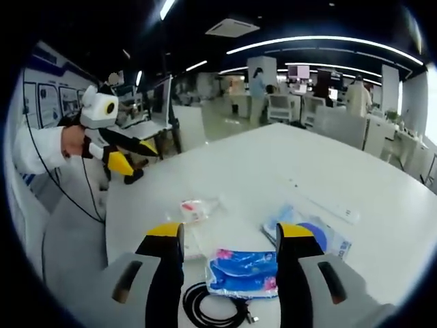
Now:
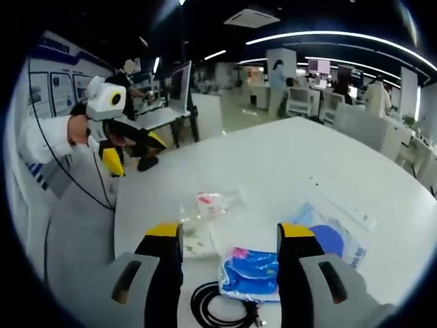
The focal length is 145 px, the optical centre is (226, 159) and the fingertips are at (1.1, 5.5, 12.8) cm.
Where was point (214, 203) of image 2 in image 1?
[197, 210]
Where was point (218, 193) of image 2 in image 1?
[200, 200]
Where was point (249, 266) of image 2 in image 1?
[234, 265]
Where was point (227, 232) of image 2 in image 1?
[210, 236]
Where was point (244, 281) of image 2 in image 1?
[230, 279]
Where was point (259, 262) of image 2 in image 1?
[244, 261]
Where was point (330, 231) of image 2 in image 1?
[312, 228]
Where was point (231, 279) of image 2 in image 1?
[218, 279]
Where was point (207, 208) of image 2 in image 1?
[191, 215]
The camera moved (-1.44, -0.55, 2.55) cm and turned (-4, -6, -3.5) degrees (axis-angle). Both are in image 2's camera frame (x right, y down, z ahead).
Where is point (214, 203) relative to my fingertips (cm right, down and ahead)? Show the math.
In image 1: (197, 210)
Lens distortion: small
Corrected for the turn = (197, 210) rotated by (4, 6, 3.5) degrees = (210, 197)
Parallax in y = 197 - 203 = -6 px, too small to triangulate
Estimated depth ≈ 30.7 cm
Right of the camera ≈ -2.5 cm
Down from the camera ≈ 9.7 cm
From the fingertips = (right, down, depth) - fingertips = (-2.5, 9.7, 30.7) - (1.1, 5.5, 12.8) = (-3.6, 4.2, 17.9) cm
Between the fingers? no
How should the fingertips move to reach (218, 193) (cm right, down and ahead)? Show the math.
In image 1: (200, 200)
Lens distortion: small
Corrected for the turn = (200, 200) rotated by (4, 6, 3.5) degrees = (214, 188)
Parallax in y = 188 - 193 = -5 px, too small to triangulate
Estimated depth ≈ 32.4 cm
Right of the camera ≈ -1.8 cm
Down from the camera ≈ 7.8 cm
From the fingertips = (right, down, depth) - fingertips = (-1.8, 7.8, 32.4) - (1.1, 5.5, 12.8) = (-2.9, 2.3, 19.6) cm
Between the fingers? no
